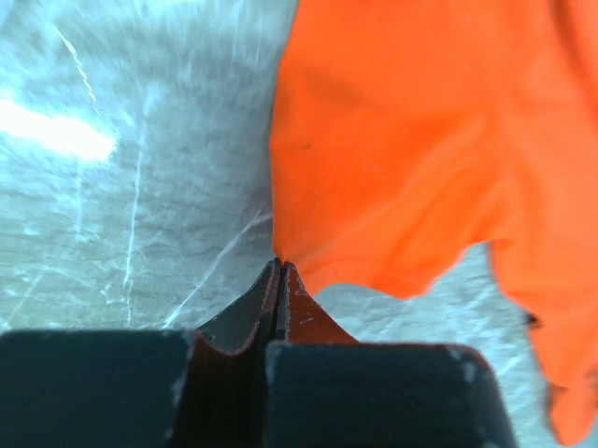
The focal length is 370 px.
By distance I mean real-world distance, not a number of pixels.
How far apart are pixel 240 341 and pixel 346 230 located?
143mm

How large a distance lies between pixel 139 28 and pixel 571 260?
1.062 feet

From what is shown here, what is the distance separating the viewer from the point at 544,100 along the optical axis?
21.5 cm

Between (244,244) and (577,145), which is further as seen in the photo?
(577,145)

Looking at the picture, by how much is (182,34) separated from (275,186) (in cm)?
7.7

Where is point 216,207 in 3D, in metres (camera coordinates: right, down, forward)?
(-0.040, -0.009, 0.181)

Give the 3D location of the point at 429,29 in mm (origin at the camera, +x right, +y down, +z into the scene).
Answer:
(64, -96, 175)

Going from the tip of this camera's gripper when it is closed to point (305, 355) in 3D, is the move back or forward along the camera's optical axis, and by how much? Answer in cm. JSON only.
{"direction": "back", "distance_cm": 11.7}

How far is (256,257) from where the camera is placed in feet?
0.658

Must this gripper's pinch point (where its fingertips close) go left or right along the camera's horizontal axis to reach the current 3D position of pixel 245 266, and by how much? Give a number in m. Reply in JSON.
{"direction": "left", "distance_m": 0.023}

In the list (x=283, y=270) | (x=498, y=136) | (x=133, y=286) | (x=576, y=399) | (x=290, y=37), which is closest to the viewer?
(x=283, y=270)

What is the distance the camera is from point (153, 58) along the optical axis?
14.5cm

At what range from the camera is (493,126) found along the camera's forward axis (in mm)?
213

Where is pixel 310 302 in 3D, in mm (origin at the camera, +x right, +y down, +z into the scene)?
(4, 21, 99)

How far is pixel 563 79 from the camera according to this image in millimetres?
212

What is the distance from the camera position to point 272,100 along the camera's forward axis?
16.6cm

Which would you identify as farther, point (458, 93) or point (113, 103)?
point (458, 93)

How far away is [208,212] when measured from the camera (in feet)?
0.593

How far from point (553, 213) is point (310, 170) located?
0.609 ft

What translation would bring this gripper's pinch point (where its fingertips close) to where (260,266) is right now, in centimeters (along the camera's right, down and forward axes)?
(-1.5, 0.5, 5.4)

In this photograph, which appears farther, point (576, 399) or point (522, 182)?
point (576, 399)

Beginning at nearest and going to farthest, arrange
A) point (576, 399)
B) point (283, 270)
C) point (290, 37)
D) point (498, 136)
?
point (283, 270) → point (290, 37) → point (498, 136) → point (576, 399)

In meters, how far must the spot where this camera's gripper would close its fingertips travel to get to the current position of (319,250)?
0.061

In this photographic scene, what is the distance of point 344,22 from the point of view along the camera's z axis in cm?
16.2

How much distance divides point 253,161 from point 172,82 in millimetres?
49

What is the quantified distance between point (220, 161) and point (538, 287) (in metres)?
0.262

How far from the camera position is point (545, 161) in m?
0.234
